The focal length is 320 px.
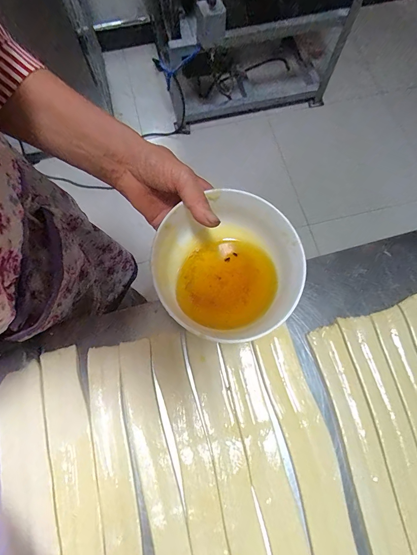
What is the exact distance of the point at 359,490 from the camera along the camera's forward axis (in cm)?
38.5

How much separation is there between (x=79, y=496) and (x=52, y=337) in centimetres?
19.8

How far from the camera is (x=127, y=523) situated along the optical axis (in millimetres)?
375

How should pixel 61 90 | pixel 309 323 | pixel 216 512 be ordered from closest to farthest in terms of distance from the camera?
pixel 61 90 < pixel 216 512 < pixel 309 323

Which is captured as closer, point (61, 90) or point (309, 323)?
point (61, 90)

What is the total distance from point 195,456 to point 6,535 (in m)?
0.234

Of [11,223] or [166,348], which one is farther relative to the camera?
[166,348]

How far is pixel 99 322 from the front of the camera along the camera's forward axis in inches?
17.77

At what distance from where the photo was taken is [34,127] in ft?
1.003

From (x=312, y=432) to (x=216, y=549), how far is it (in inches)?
6.77

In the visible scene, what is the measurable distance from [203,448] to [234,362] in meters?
0.111

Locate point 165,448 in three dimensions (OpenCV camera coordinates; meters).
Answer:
(-0.053, 0.211, 0.396)

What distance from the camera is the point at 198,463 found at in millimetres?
391

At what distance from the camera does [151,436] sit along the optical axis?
39.8cm

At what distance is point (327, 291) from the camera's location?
0.465 m

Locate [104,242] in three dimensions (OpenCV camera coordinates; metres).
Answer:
(-0.186, -0.062, 0.577)

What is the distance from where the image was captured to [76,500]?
1.245ft

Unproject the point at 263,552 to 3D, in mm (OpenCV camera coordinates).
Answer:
(63, 312, 363)

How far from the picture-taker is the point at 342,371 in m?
0.427

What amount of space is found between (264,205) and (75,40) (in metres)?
1.044

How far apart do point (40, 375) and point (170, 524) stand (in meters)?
0.240

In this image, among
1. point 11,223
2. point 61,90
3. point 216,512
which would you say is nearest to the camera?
point 11,223

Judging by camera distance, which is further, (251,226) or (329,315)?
(329,315)
